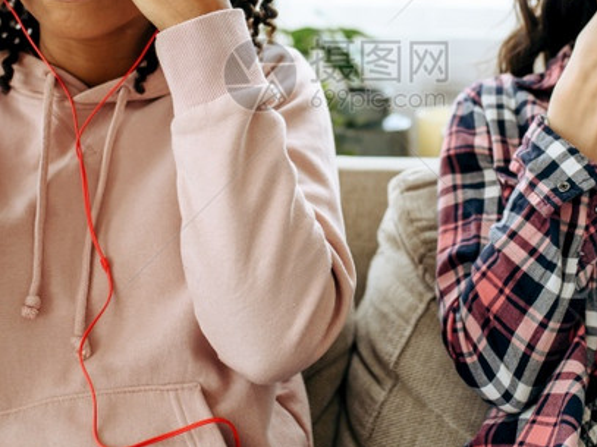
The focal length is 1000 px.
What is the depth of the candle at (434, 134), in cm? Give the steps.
Opposite edges: (432, 106), (432, 157)
Real size ≈ 7.2 cm
Size in the image = 157 - 106 = 51 px
Depth = focal length * real size / size in the image = 1000 * 7.2 / 51 = 141.2 cm
